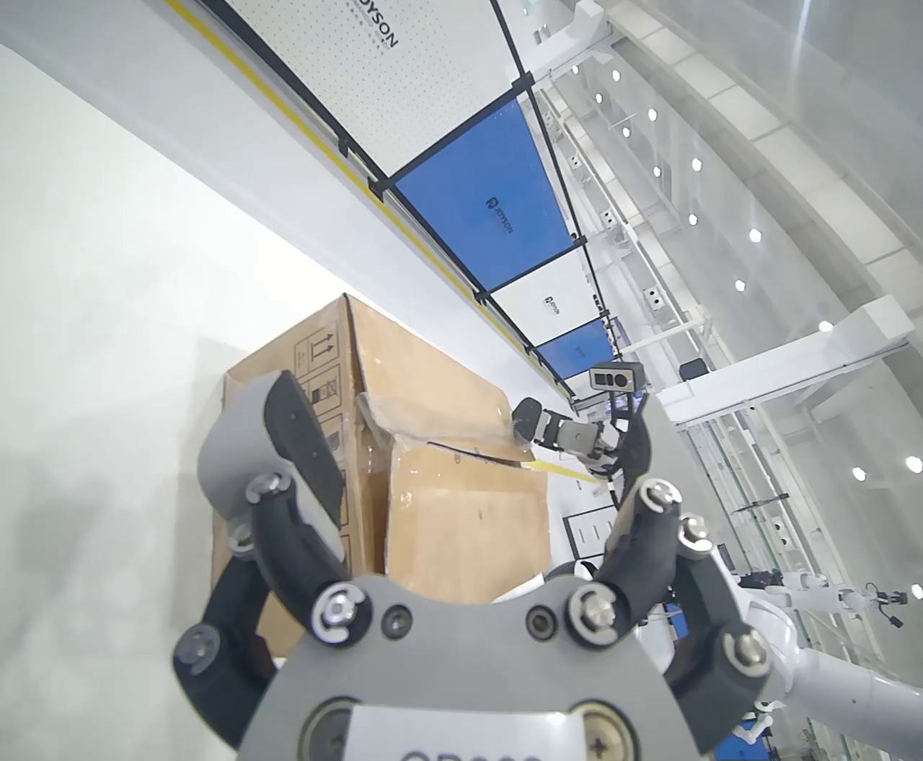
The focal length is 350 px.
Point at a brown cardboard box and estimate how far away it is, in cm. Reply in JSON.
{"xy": [466, 535], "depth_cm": 26.8}
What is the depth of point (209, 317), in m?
0.33
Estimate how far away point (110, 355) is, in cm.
24.8
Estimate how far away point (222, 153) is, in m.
1.25
